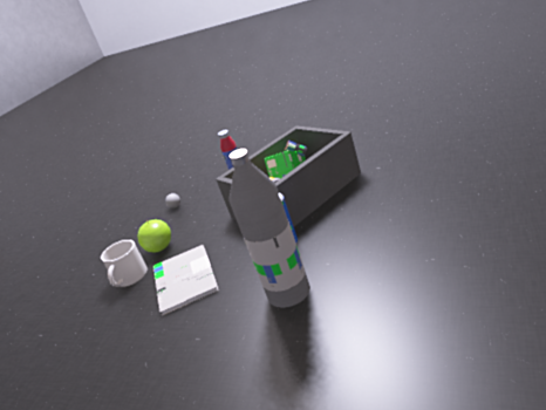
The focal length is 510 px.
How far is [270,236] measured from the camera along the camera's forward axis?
89.8cm

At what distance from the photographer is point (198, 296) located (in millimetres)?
1077

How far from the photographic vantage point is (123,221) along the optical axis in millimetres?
1511

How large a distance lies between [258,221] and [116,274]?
0.48 metres

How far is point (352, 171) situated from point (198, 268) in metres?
0.46

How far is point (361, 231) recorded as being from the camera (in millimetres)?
1113

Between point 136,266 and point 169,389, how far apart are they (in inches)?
15.25

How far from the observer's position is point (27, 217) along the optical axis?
1781 millimetres

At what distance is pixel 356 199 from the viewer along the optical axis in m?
1.23

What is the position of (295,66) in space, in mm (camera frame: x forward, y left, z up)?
(2424, -110, 669)

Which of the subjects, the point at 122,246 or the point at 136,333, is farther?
the point at 122,246

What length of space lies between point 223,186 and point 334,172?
280mm

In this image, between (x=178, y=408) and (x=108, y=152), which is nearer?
(x=178, y=408)

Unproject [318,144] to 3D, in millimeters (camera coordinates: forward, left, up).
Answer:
(1377, -122, 164)

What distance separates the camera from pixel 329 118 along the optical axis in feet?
5.64

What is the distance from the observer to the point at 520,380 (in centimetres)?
71.2

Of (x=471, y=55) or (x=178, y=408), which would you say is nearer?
(x=178, y=408)
